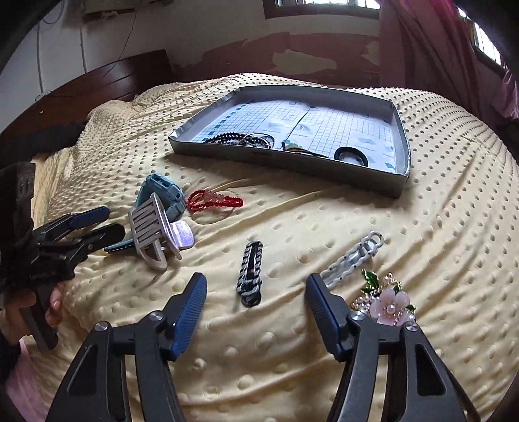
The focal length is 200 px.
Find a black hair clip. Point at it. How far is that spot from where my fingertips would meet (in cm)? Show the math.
Where the fingertips would meet: at (258, 281), depth ≈ 12.9 cm
Black hair clip: at (250, 272), depth ≈ 12.9 cm
Forward = object depth - fingertip depth = 12.9 - 12.9 = 0.0 cm
Right of the fingertips ≈ -0.5 cm
Down from the fingertips ≈ -0.6 cm
Straight-line distance = √(forward² + right² + down²) = √(0.0² + (-0.5)² + (-0.6)²) = 0.8 cm
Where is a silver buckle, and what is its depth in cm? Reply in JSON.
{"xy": [152, 234], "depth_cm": 13.6}
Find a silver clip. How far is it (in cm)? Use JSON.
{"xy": [353, 256], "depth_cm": 12.4}
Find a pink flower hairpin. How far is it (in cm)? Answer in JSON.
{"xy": [389, 301], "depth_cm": 9.3}
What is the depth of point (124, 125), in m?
0.430
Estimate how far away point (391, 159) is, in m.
0.214
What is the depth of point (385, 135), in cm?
24.6
